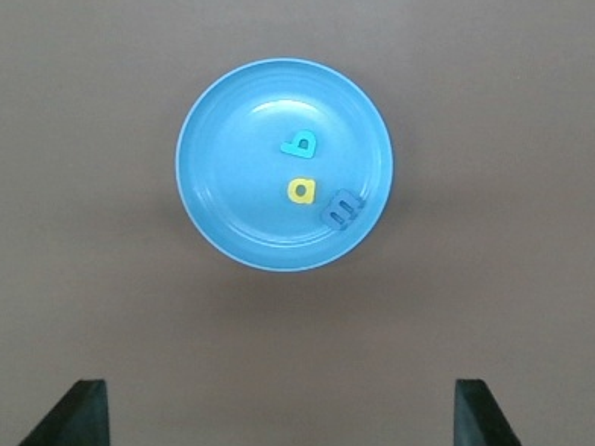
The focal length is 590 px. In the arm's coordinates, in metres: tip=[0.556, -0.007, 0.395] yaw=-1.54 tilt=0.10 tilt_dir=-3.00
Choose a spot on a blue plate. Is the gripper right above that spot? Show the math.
Blue plate: at (283, 164)
Going straight down, the gripper lands at: (305, 159)
Gap right in the picture ≈ -0.020 m
Gap up in the picture ≈ -0.004 m
Picture right, in the arm's axes = (cos(yaw), sin(yaw)) = (cos(-1.54), sin(-1.54)) = (0.031, -1.000)
Picture up, in the arm's axes = (-sin(yaw), cos(yaw)) = (1.000, 0.031)
Move = gap right × picture right + gap up × picture up = -0.020 × (0.031, -1.000) + (-0.004) × (1.000, 0.031) = (-0.005, 0.020) m
New position = tip + move = (0.556, -0.007) + (-0.005, 0.020) = (0.551, 0.013) m
Distance to move = √((-0.005)² + 0.020²) = 0.021 m
Lined up (within 0.02 m)? 0.021 ≥ 0.02, so no
